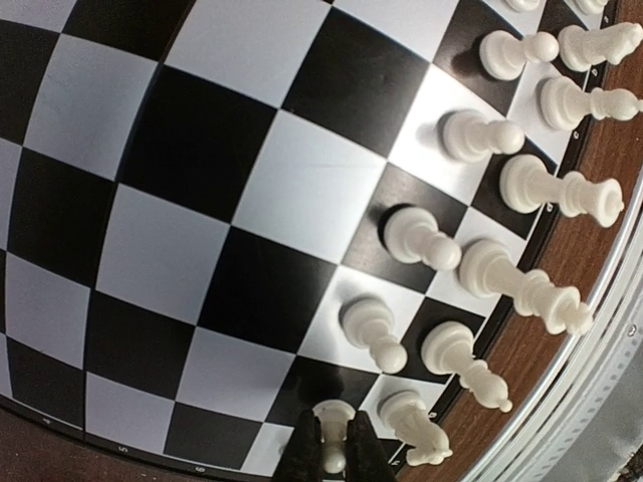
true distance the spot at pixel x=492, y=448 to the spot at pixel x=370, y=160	20.6 cm
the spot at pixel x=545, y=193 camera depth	8.6 cm
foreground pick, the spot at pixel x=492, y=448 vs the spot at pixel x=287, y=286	The spot at pixel x=287, y=286
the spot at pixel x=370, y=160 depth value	8.7 cm
